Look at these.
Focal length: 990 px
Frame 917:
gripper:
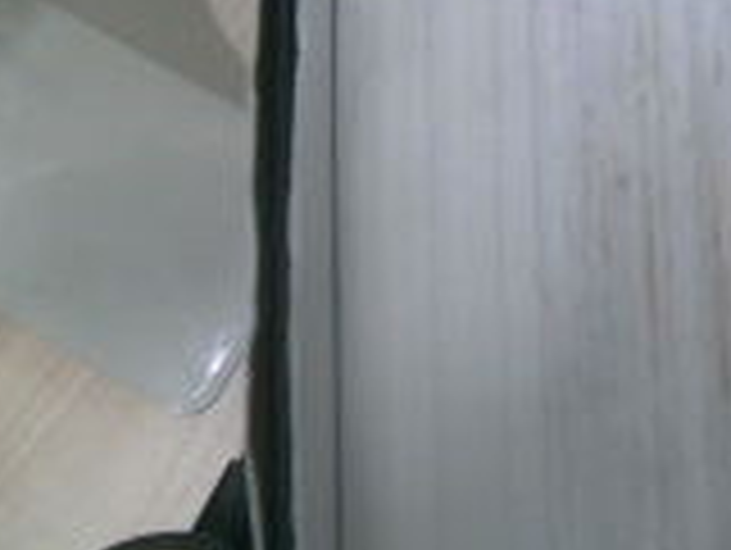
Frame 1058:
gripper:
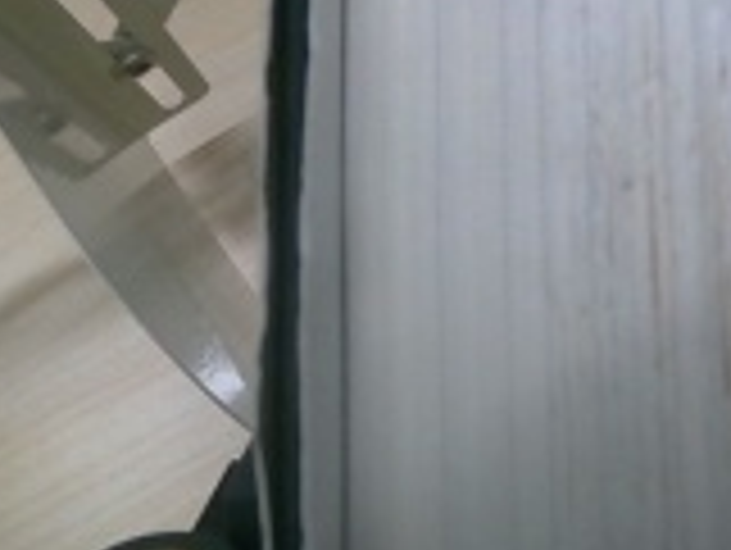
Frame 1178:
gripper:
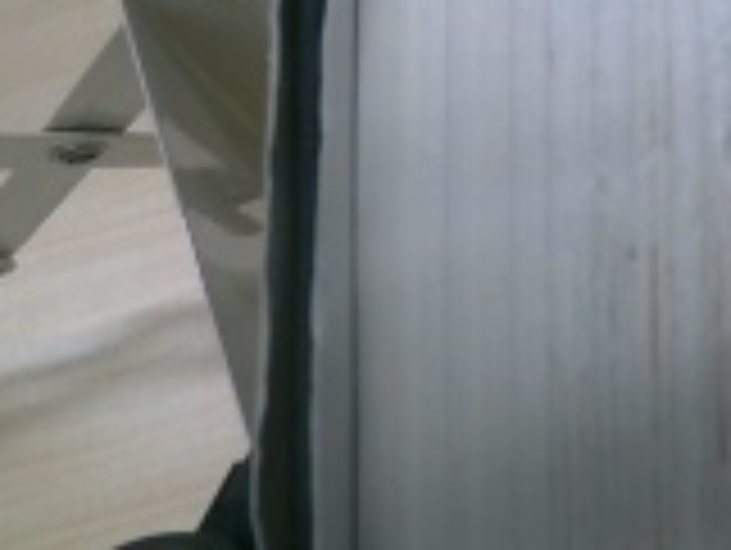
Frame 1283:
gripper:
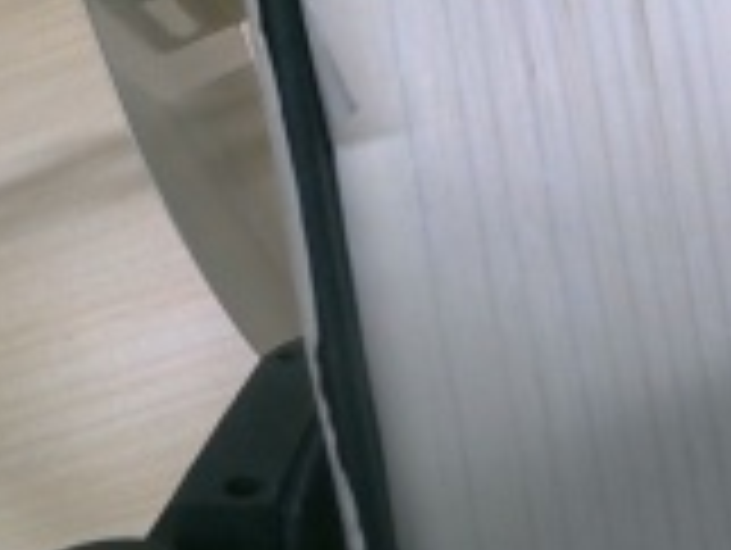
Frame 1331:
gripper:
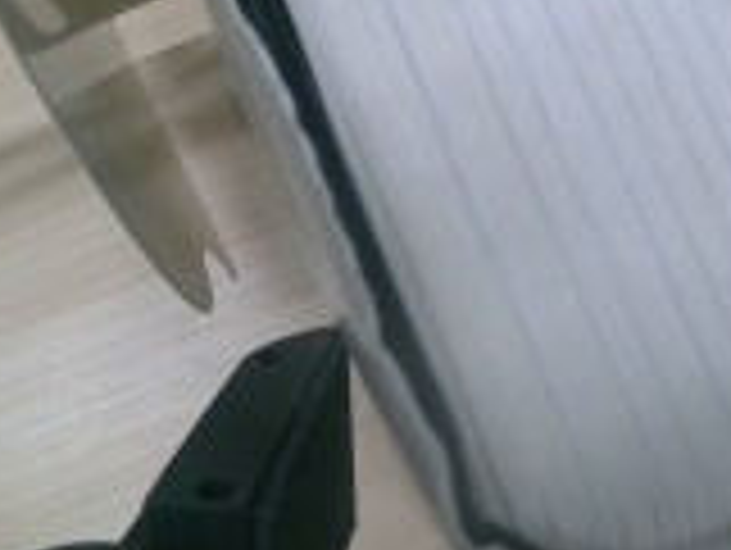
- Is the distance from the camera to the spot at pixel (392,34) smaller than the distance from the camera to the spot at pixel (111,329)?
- yes
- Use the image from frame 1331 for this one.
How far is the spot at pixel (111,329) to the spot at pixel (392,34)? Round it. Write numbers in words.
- seven inches
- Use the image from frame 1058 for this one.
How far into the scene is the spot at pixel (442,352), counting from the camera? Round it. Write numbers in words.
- three inches
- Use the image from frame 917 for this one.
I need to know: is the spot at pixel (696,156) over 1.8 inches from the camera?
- yes
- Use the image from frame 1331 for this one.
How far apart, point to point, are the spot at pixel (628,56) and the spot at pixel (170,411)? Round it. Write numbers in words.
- eight inches
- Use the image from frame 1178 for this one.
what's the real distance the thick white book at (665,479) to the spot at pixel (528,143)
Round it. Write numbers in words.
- one inch
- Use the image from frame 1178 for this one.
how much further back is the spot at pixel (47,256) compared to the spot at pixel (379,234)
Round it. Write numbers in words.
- eight inches
